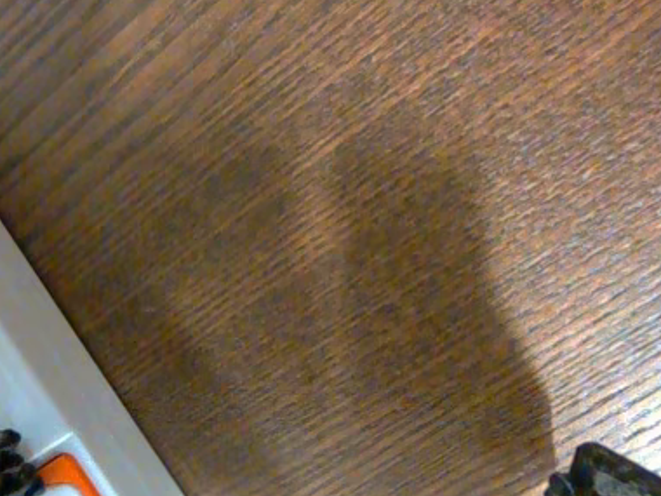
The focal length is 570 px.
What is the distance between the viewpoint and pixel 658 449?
10.3cm

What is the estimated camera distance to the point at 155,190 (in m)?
0.113

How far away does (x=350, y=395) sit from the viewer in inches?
4.38

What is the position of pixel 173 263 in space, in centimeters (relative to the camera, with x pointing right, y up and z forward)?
(-3.2, -0.3, 11.4)

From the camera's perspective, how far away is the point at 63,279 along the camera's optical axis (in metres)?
0.116

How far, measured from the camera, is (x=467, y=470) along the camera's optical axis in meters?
0.109

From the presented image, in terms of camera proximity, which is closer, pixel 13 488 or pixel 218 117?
pixel 13 488

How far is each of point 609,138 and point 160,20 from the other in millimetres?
85

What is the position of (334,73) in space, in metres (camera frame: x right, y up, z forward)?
(0.001, 0.032, 0.105)

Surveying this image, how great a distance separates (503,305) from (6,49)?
0.367 ft

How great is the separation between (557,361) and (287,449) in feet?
0.180

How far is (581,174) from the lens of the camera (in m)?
0.101

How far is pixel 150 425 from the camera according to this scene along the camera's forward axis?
0.383ft

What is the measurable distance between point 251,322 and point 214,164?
0.032 m

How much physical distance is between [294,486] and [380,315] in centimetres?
4.0

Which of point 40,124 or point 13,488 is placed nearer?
point 13,488

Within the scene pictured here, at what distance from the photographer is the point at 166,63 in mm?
110

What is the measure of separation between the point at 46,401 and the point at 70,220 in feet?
0.123

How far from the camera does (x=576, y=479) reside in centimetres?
9.4

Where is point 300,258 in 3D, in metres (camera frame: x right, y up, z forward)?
(-0.006, -0.002, 0.110)
